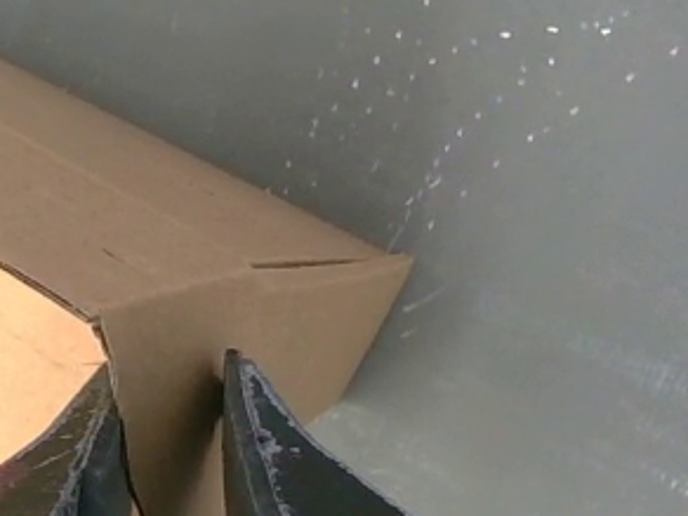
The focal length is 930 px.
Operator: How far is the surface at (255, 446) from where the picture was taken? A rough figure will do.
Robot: About 11 cm
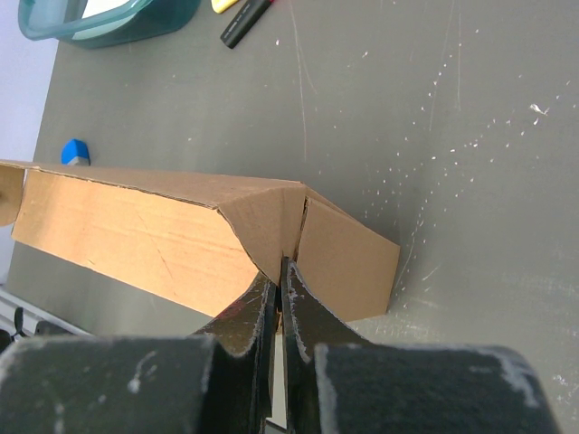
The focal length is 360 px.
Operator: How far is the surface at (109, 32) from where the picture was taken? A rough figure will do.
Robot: About 51 cm
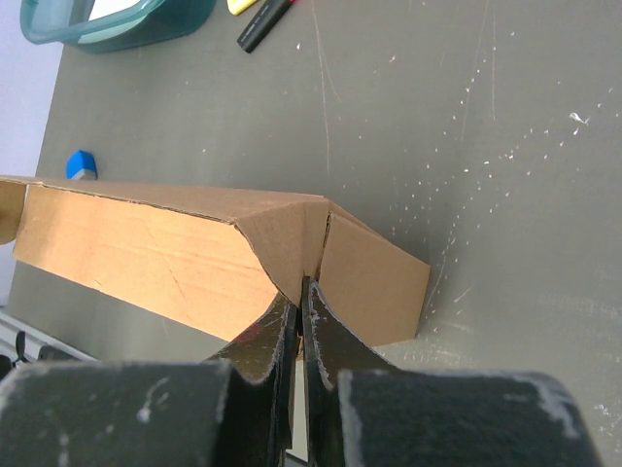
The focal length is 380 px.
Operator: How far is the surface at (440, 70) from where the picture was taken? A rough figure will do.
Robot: About 32 cm
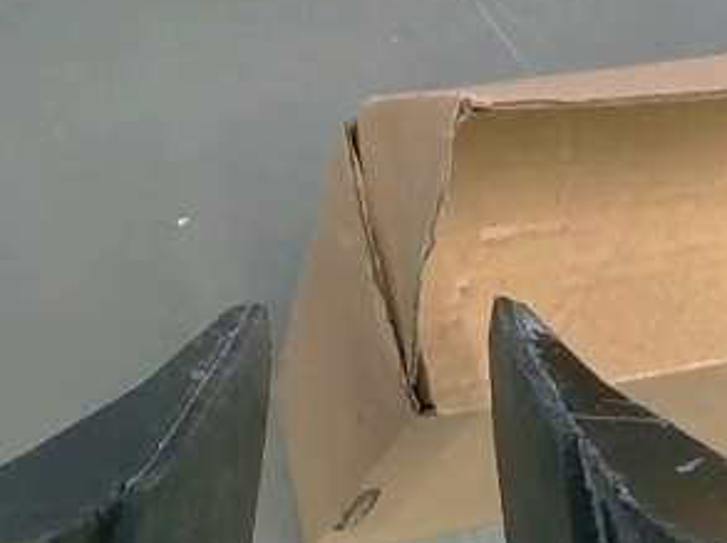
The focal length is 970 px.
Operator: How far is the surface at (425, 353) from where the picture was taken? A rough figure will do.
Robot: About 17 cm
